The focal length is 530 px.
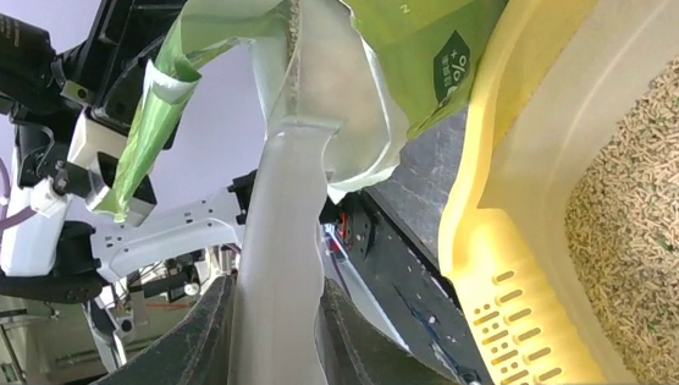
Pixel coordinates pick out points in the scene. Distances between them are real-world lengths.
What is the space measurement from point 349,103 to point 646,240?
0.229 meters

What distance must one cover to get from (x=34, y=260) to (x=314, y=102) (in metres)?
0.516

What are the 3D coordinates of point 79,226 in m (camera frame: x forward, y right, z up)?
(0.629, -0.326, -0.042)

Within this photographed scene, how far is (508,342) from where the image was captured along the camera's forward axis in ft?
1.073

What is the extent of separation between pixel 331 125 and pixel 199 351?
9.8 cm

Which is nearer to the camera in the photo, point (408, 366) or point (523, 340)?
point (408, 366)

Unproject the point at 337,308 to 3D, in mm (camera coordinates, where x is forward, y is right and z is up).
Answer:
(114, -1, -25)

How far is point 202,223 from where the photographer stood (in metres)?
0.653

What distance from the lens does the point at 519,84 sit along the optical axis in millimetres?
263

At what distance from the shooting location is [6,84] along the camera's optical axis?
357mm

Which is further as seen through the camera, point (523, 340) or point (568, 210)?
point (568, 210)

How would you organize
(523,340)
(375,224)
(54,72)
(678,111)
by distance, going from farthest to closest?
(375,224), (54,72), (523,340), (678,111)

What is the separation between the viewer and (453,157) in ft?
1.658

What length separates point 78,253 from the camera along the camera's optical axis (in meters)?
0.621

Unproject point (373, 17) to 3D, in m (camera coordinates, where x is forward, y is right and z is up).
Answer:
(0.201, 0.012, 0.064)

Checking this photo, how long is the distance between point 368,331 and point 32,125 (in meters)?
0.403

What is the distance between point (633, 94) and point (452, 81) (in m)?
0.145

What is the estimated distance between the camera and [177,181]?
984 mm

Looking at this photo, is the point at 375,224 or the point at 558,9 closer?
the point at 558,9

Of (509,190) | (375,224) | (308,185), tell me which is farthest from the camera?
(375,224)

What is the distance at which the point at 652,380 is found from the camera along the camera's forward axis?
0.331 m

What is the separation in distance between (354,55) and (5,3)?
0.739m

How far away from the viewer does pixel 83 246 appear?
0.627m
